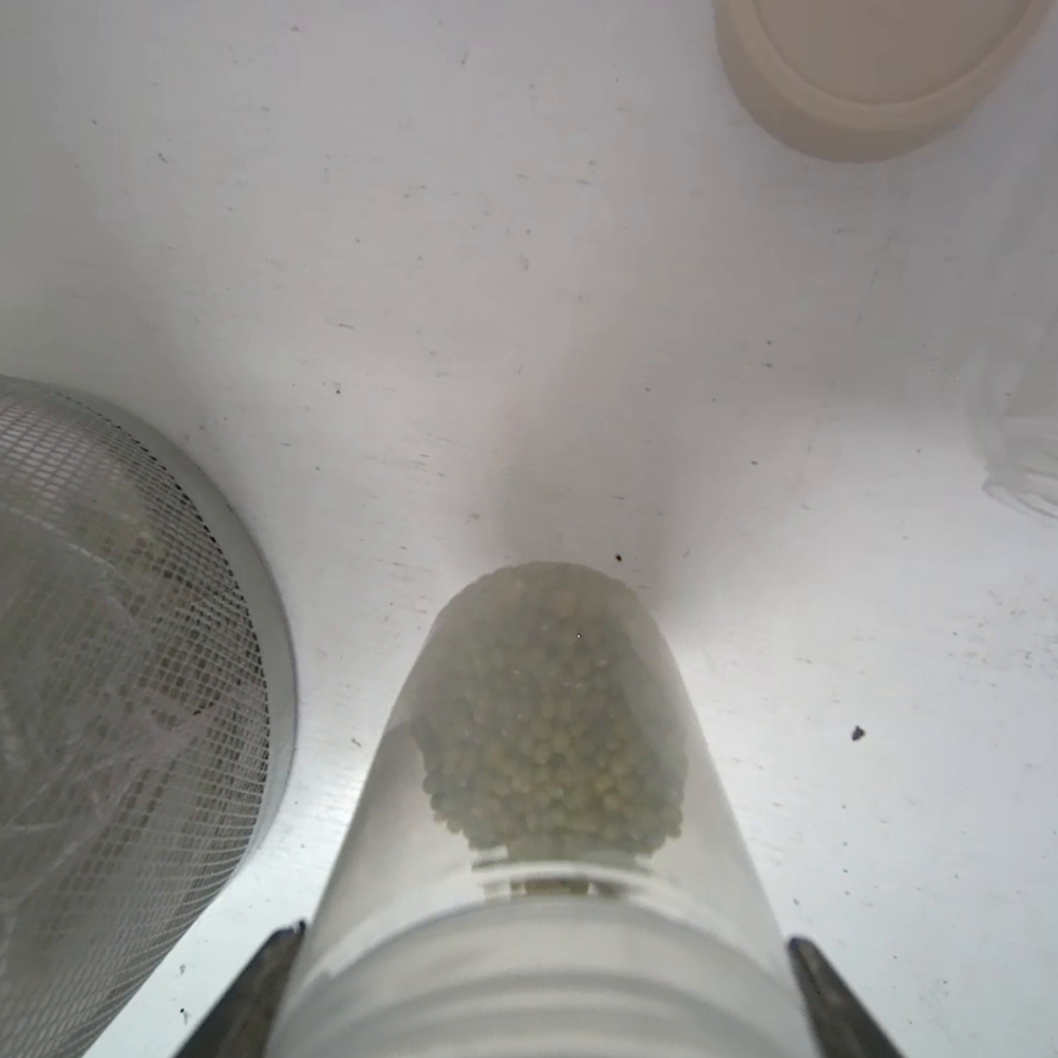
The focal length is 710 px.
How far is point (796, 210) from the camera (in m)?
0.197
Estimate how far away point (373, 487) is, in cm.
22.4
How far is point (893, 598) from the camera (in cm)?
20.8
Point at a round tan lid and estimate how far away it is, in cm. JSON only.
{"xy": [871, 36], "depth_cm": 18.2}
